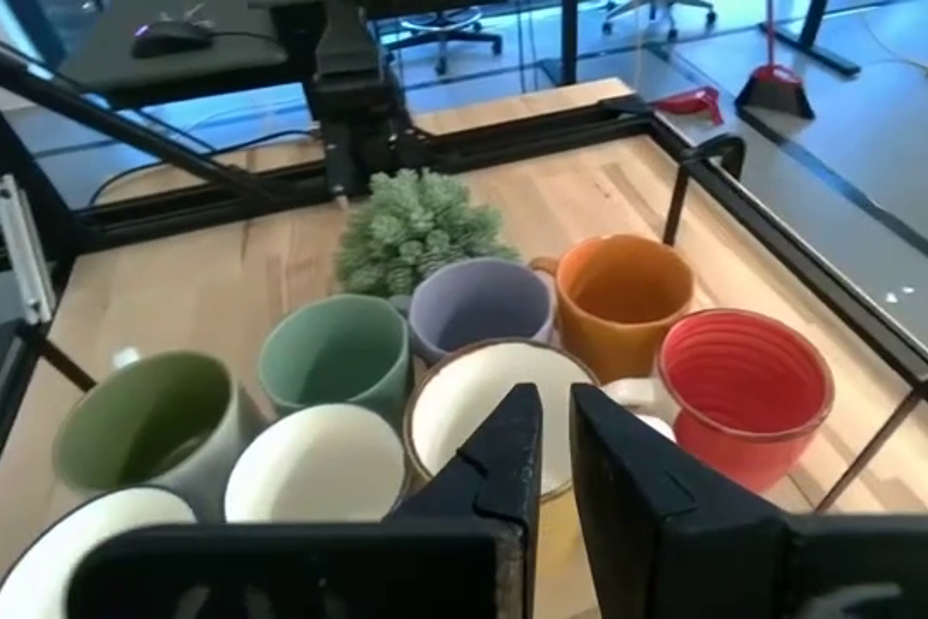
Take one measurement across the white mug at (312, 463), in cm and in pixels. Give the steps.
Actual size ≈ 8.1 cm
Opposite edges: (236, 463), (404, 463)
Size in the image = 404 − 236 = 168 px
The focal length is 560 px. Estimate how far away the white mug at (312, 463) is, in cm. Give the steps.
Depth = focal length × actual size ÷ size in the image = 560 × 8.1 ÷ 168 = 27.0 cm
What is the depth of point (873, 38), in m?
3.107
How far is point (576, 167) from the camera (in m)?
0.714
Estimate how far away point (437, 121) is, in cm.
83.0
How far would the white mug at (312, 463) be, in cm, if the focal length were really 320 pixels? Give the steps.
Depth = focal length × actual size ÷ size in the image = 320 × 8.1 ÷ 168 = 15.4 cm
